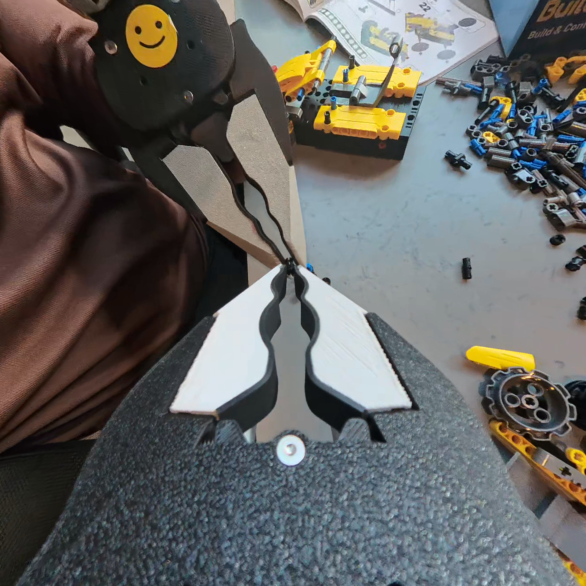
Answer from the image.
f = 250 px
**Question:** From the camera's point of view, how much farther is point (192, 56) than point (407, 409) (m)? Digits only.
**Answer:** 0.061

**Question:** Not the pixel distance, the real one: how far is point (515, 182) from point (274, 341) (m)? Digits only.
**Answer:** 0.232

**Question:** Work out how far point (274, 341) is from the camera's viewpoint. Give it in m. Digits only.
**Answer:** 0.199

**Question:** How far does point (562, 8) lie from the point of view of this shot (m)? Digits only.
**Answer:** 0.196

